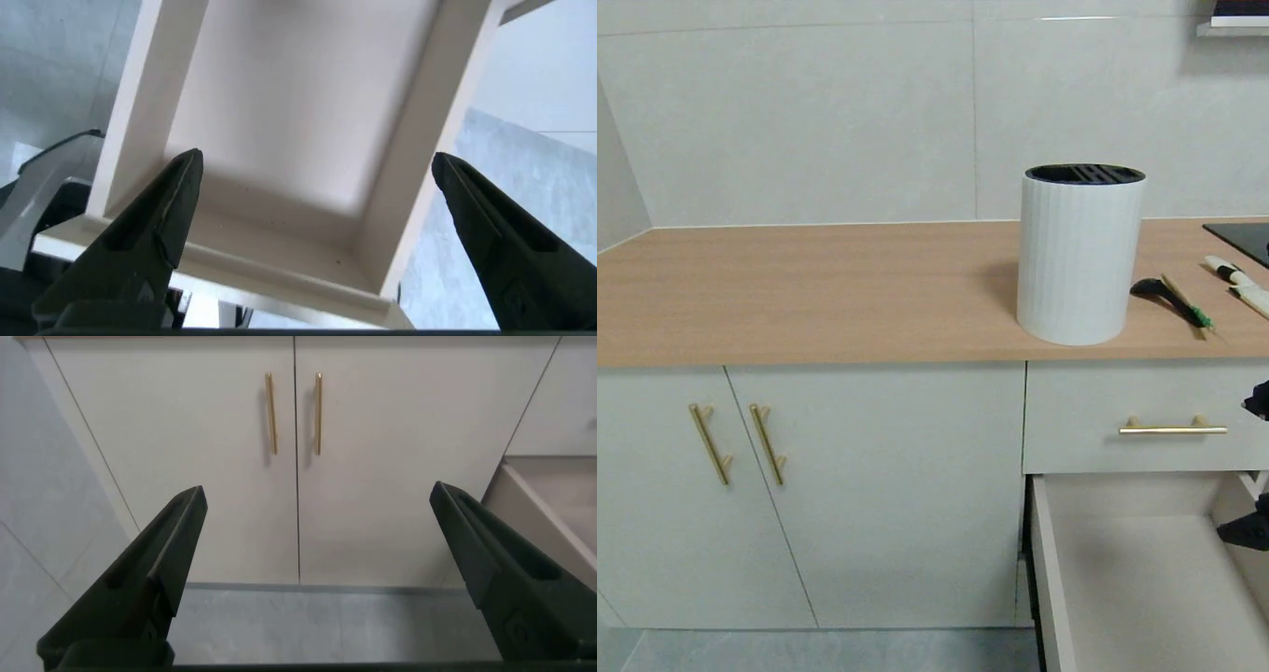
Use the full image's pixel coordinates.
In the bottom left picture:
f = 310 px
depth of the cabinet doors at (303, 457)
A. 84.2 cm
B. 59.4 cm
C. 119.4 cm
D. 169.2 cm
B. 59.4 cm
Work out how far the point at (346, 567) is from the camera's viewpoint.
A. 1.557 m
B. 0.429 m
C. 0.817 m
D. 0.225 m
C. 0.817 m
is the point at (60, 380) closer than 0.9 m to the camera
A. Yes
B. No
A. Yes
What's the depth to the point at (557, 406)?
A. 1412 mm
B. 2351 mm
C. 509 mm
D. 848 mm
C. 509 mm
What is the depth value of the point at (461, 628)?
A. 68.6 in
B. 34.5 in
B. 34.5 in
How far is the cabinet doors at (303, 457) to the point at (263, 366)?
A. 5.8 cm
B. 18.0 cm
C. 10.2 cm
B. 18.0 cm
